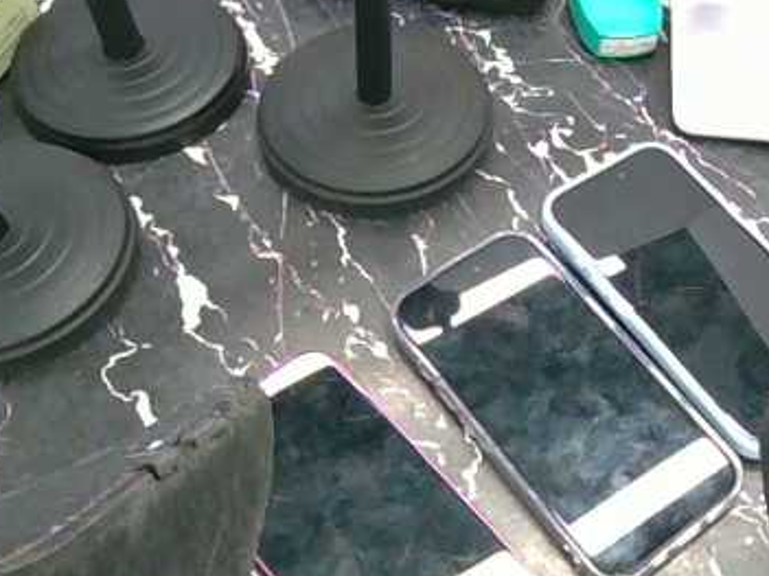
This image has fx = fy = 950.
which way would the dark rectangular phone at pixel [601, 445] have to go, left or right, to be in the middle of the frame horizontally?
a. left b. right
a
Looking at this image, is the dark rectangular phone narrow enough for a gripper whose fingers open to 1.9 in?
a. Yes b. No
b
